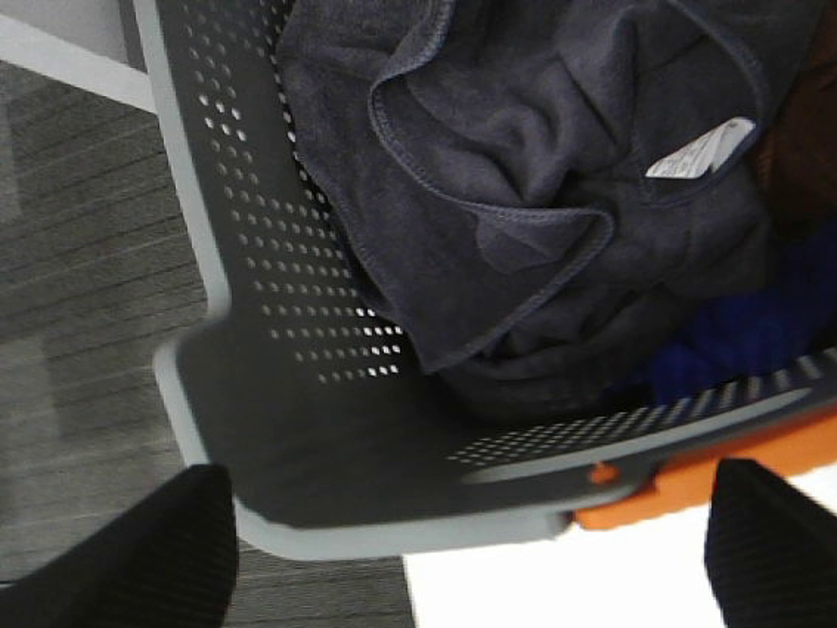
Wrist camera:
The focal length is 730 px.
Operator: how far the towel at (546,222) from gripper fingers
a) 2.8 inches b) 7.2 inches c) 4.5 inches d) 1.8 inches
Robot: b
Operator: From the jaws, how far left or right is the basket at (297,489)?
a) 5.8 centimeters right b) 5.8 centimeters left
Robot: b
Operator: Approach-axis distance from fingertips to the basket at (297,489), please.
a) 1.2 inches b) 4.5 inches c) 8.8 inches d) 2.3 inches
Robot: b
